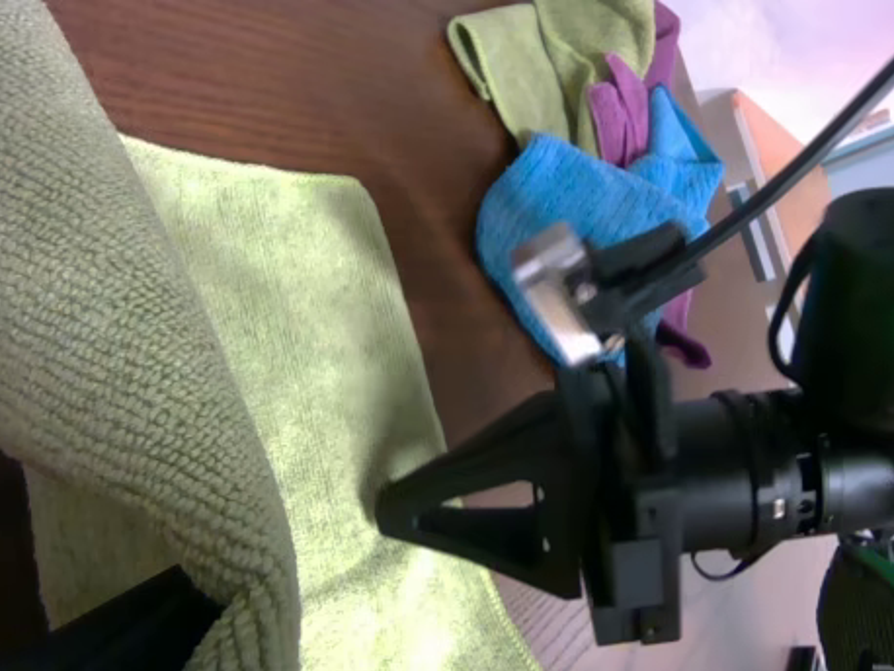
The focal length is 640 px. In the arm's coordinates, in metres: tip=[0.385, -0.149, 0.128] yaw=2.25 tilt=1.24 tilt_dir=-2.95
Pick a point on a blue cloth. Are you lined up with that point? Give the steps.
Blue cloth: at (559, 186)
Where the gripper would land if lowered vertically: (100, 631)
Gap right in the picture ≈ 0.172 m
Gap up in the picture ≈ 0.283 m
Picture right, in the arm's axes = (cos(yaw), sin(yaw)) = (cos(2.25), sin(2.25)) = (-0.628, 0.778)
Picture up, in the arm's axes = (-sin(yaw), cos(yaw)) = (-0.778, -0.628)
Move = gap right × picture right + gap up × picture up = 0.172 × (-0.628, 0.778) + 0.283 × (-0.778, -0.628) = (-0.328, -0.044) m
Target = tip + move = (0.385, -0.149) + (-0.328, -0.044) = (0.057, -0.193) m
Distance to move = √((-0.328)² + (-0.044)²) = 0.331 m
Lined up (within 0.02 m)? 0.331 ≥ 0.02, so no
